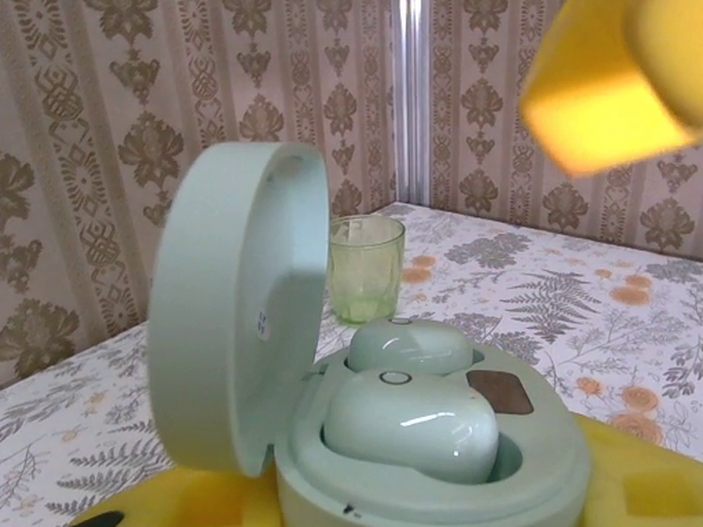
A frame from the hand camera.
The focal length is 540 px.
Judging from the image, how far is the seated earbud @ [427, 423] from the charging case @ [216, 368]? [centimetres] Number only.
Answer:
2.4
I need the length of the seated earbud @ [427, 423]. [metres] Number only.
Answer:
0.020
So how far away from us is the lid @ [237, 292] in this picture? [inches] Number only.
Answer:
1.9
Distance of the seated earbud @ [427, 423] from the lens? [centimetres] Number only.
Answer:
6.0
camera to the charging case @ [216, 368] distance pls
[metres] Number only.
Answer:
0.048
